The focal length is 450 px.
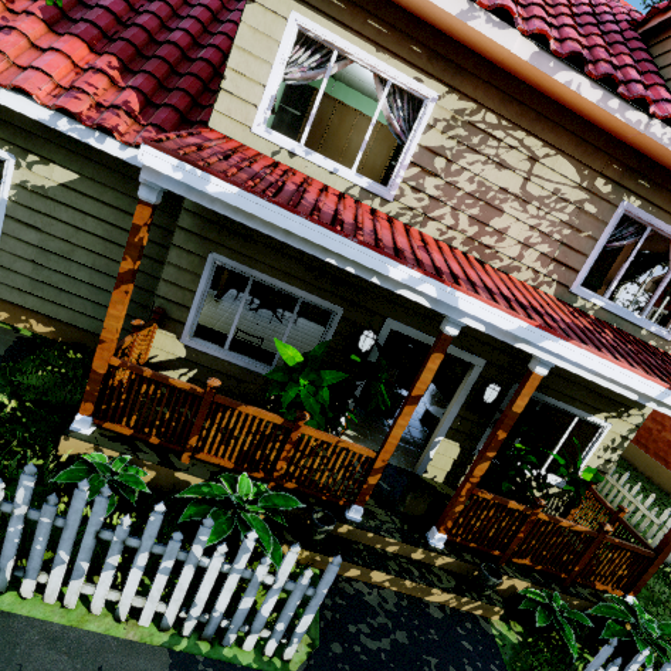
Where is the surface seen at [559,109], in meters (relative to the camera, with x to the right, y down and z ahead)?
(2.97, -2.93, 6.17)

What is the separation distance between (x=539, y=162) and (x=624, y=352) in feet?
9.19

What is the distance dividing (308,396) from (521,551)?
12.1 feet

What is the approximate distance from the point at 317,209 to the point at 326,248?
498mm

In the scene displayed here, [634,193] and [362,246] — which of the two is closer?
[362,246]

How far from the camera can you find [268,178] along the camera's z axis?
202 inches

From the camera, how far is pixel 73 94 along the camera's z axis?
6425 mm

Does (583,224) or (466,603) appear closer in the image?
(466,603)

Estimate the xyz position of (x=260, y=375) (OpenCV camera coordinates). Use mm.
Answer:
(-1126, 636, 6931)

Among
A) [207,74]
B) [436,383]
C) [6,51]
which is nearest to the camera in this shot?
[6,51]

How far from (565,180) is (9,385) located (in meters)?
7.89

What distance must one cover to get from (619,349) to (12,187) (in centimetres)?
861

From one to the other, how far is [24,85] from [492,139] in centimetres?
599

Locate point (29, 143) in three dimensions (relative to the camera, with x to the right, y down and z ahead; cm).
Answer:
(-427, -263, 688)

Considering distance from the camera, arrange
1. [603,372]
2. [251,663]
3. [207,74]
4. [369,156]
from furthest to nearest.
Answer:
[369,156]
[207,74]
[603,372]
[251,663]

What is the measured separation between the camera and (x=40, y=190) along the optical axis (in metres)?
7.03

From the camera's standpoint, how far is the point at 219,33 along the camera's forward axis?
318 inches

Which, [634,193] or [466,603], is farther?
[634,193]

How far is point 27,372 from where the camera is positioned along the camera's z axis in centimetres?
635

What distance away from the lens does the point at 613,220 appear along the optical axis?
21.5ft

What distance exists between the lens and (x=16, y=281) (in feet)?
24.1

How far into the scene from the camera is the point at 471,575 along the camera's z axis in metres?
5.67

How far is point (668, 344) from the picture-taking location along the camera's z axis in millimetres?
7075
